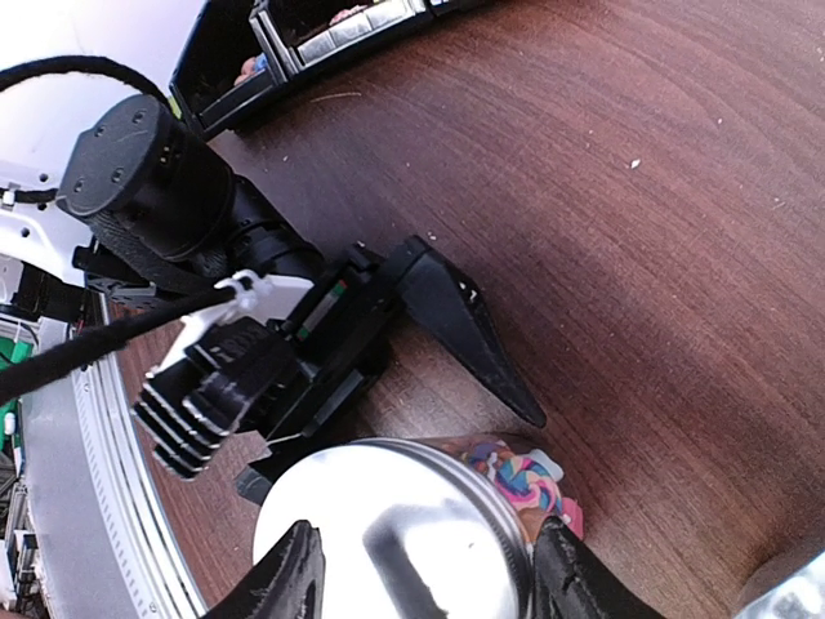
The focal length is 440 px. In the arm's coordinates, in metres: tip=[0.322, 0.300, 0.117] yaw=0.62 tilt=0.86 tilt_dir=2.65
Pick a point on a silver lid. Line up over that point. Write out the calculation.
Silver lid: pixel (422, 542)
Spot straight below the gripper: (425, 540)
Error right in the image ≈ -0.001 m
Error up in the image ≈ 0.001 m
Image right, in the arm's axes = (cos(yaw), sin(yaw)) = (cos(0.62), sin(0.62)) = (0.814, 0.581)
Image up, in the arm's axes = (-sin(yaw), cos(yaw)) = (-0.581, 0.814)
Move = error right × image right + error up × image up = -0.001 × (0.814, 0.581) + 0.001 × (-0.581, 0.814) = (-0.001, 0.000) m
Goal = tip + move = (0.322, 0.300) + (-0.001, 0.000) = (0.321, 0.300) m
Distance to move = √((-0.001)² + 0.000²) = 0.001 m
Lined up to begin with (within 0.02 m)? 0.001 < 0.02, so yes
